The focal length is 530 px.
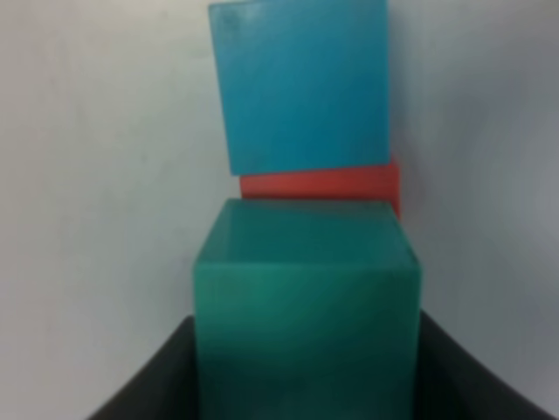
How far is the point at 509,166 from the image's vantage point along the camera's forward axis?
0.551 ft

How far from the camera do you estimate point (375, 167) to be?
0.136 meters

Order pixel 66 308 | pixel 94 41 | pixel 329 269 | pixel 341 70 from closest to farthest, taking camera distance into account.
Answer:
pixel 329 269
pixel 341 70
pixel 94 41
pixel 66 308

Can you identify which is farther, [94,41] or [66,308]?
[66,308]

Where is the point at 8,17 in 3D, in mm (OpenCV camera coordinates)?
(-76, -54, 150)

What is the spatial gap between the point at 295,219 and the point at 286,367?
0.036 metres

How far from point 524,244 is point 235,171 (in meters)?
0.102

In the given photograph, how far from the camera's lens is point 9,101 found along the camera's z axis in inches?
6.19

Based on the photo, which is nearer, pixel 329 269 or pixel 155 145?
pixel 329 269

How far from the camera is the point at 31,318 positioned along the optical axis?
18.1 cm

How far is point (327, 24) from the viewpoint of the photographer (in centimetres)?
12.4

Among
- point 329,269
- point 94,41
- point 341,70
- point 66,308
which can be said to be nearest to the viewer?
point 329,269

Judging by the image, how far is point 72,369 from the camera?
0.616 feet

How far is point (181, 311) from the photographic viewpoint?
0.182 meters

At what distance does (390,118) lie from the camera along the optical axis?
16.2 cm

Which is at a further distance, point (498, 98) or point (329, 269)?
point (498, 98)

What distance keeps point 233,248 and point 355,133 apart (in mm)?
44

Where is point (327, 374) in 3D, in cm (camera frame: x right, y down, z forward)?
(1.0, 3.4, 11.0)

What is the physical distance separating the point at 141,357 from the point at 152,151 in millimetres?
82

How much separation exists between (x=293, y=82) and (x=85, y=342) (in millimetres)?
118

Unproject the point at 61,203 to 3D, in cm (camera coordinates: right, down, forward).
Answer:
(-6.9, -0.2, 16.8)

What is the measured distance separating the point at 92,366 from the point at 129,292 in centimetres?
3.2

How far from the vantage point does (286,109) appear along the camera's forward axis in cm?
13.0
